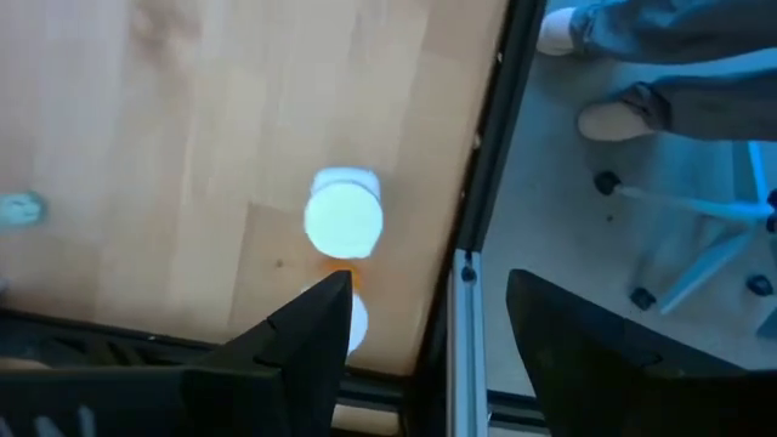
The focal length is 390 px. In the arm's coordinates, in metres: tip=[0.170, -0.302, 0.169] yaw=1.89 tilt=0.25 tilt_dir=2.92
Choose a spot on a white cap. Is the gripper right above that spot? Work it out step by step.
White cap: pixel (344, 219)
Going straight down, the gripper lands at: (375, 217)
Offset right in the image ≈ -0.023 m
Offset up in the image ≈ 0.010 m
Image right, in the arm's axes = (cos(yaw), sin(yaw)) = (cos(1.89), sin(1.89)) = (-0.314, 0.949)
Image up, in the arm's axes = (-sin(yaw), cos(yaw)) = (-0.949, -0.314)
Move = offset right * image right + offset up * image up = -0.023 * (-0.314, 0.949) + 0.010 * (-0.949, -0.314) = (-0.002, -0.025) m
Target = tip + move = (0.170, -0.302) + (-0.002, -0.025) = (0.168, -0.327) m
Length of the move = sqrt((-0.002)^2 + (-0.025)^2) = 0.025 m
Lined up (within 0.02 m)? 0.025 >= 0.02, so no
